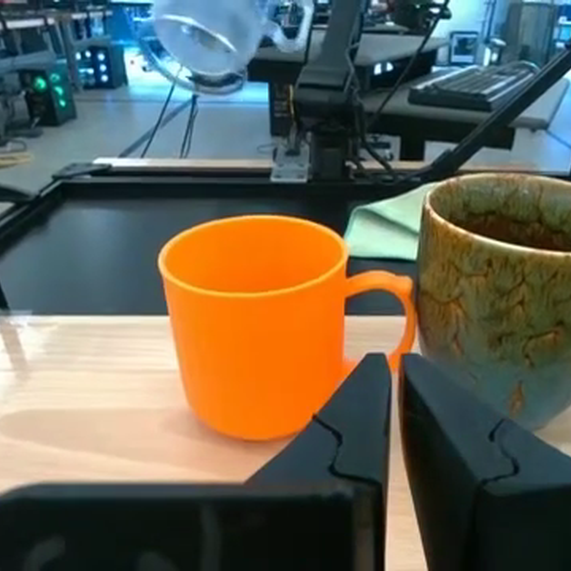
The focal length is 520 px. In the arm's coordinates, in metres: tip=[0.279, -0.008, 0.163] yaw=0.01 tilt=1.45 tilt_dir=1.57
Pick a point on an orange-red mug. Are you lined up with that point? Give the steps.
Orange-red mug: at (256, 325)
Where the gripper would land, going straight down: below the image
Error right in the image ≈ -0.045 m
Error up in the image ≈ 0.086 m
Image right, in the arm's axes = (cos(yaw), sin(yaw)) = (cos(0.01), sin(0.01)) = (1.000, 0.010)
Image up, in the arm's axes = (-sin(yaw), cos(yaw)) = (-0.010, 1.000)
Move = error right × image right + error up × image up = -0.045 × (1.000, 0.010) + 0.086 × (-0.010, 1.000) = (-0.046, 0.086) m
Target = tip + move = (0.279, -0.008) + (-0.046, 0.086) = (0.233, 0.078) m
Length of the move = √((-0.046)² + 0.086²) = 0.098 m
Lined up (within 0.02 m)? 0.098 ≥ 0.02, so no
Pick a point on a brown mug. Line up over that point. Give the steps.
Brown mug: at (536, 294)
Where the gripper would land, going straight down: below the image
Error right in the image ≈ 0.051 m
Error up in the image ≈ 0.057 m
Image right, in the arm's axes = (cos(yaw), sin(yaw)) = (cos(0.01), sin(0.01)) = (1.000, 0.010)
Image up, in the arm's axes = (-sin(yaw), cos(yaw)) = (-0.010, 1.000)
Move = error right × image right + error up × image up = 0.051 × (1.000, 0.010) + 0.057 × (-0.010, 1.000) = (0.050, 0.058) m
Target = tip + move = (0.279, -0.008) + (0.050, 0.058) = (0.329, 0.050) m
Length of the move = √(0.050² + 0.058²) = 0.077 m
Lined up before moving (within 0.02 m)? 0.077 ≥ 0.02, so no
